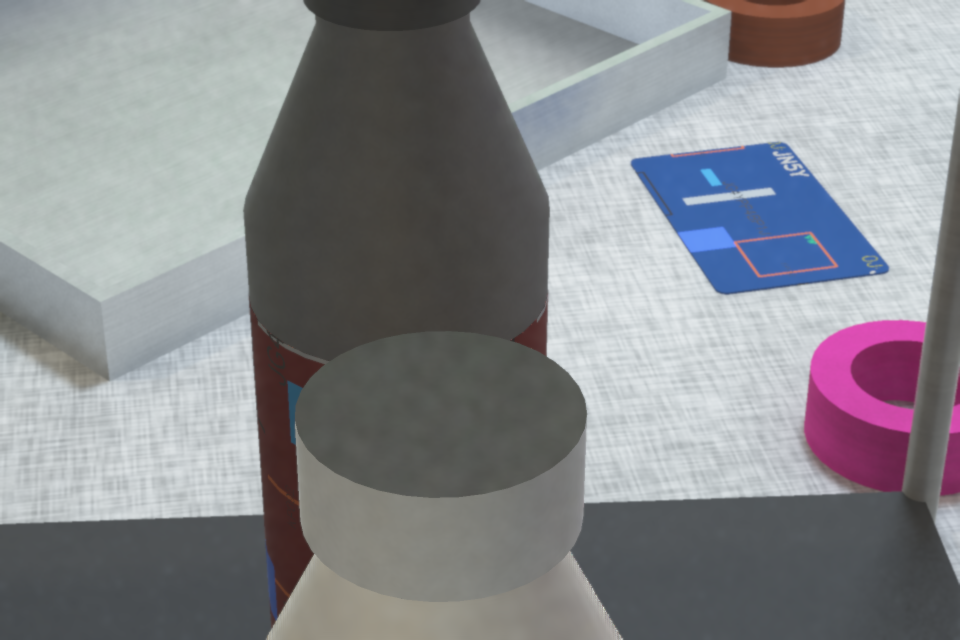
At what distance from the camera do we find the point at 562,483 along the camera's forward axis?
0.658ft

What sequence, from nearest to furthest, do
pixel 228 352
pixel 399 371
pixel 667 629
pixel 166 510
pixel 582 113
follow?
pixel 399 371, pixel 667 629, pixel 166 510, pixel 228 352, pixel 582 113

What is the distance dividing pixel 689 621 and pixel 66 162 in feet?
0.950

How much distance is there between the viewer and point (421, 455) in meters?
0.199

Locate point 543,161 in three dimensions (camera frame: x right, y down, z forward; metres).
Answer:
(0.020, -0.051, 0.643)

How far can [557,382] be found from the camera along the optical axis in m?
0.211

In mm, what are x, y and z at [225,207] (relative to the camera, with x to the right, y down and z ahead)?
(-78, -34, 615)

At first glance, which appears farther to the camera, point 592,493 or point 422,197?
point 592,493

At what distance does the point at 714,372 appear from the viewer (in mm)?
544

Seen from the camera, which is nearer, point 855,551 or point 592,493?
point 855,551

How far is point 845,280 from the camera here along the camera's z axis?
1.921 ft

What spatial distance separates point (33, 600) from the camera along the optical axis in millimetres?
449

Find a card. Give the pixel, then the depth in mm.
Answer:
[756, 218], 615 mm

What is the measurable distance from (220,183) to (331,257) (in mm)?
301

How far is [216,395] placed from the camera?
534mm

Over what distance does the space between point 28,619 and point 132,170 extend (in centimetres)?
22.3

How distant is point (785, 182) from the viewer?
0.635 meters
